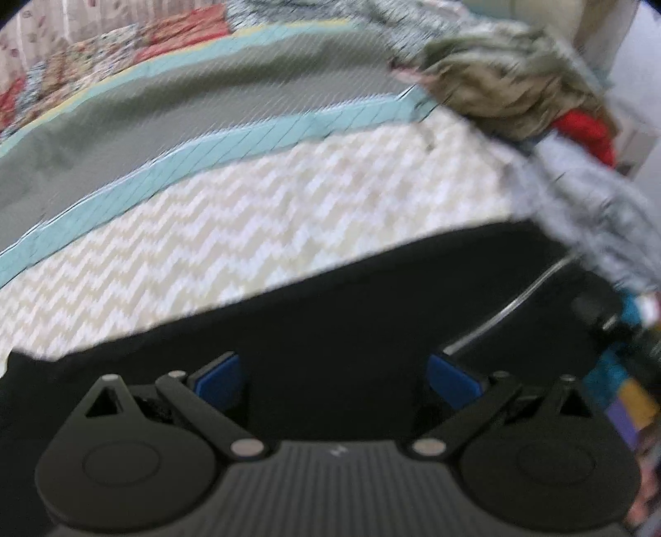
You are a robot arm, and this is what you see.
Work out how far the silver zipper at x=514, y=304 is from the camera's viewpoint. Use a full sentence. Measured from the camera, the silver zipper at x=514, y=304 is 220 millimeters away.
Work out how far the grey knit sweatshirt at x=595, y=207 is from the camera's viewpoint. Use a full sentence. Measured from the camera, the grey knit sweatshirt at x=595, y=207 is 212 millimeters away.
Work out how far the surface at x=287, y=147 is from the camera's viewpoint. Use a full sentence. Measured from the camera, the surface at x=287, y=147 is 339 millimeters away.
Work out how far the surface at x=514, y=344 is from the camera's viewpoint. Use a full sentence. Measured from the camera, the surface at x=514, y=344 is 201 millimeters away.
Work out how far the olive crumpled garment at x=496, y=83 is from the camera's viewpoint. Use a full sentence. Measured from the camera, the olive crumpled garment at x=496, y=83 is 299 millimeters away.
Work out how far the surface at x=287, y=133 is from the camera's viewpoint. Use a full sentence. Measured from the camera, the surface at x=287, y=133 is 357 millimeters away.
